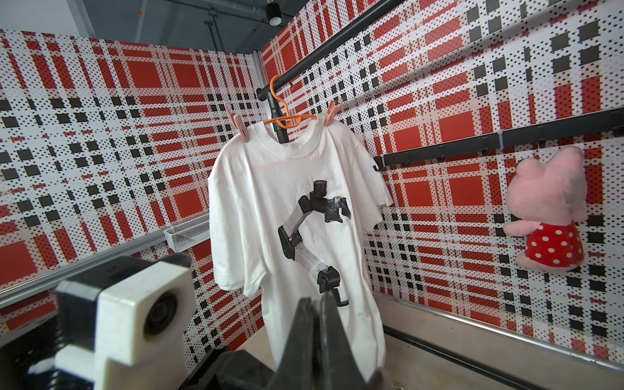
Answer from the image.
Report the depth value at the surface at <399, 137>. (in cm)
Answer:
roughly 60.1 cm
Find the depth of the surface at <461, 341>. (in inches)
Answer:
roughly 21.7 in
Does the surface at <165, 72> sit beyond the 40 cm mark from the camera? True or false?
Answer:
true
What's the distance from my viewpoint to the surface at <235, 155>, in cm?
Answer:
roughly 44.9 cm
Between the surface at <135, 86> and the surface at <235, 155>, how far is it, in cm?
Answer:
roughly 43.8 cm
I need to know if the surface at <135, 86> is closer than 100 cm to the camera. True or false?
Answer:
true
